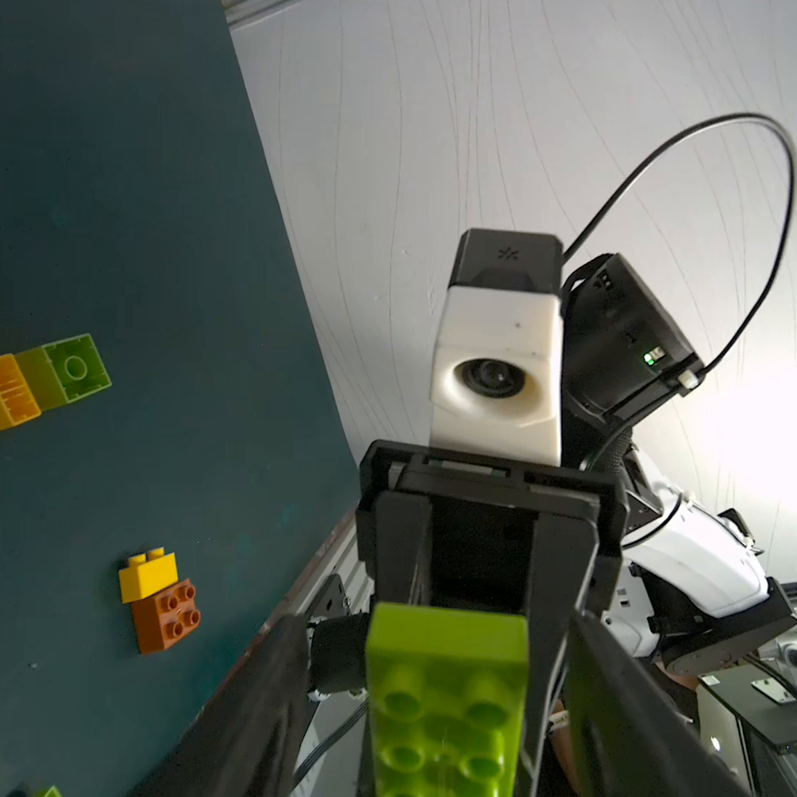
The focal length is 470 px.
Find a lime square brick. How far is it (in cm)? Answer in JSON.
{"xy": [446, 660], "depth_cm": 7.8}
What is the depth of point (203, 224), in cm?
46.1
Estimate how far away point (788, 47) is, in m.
0.620
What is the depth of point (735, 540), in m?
0.350
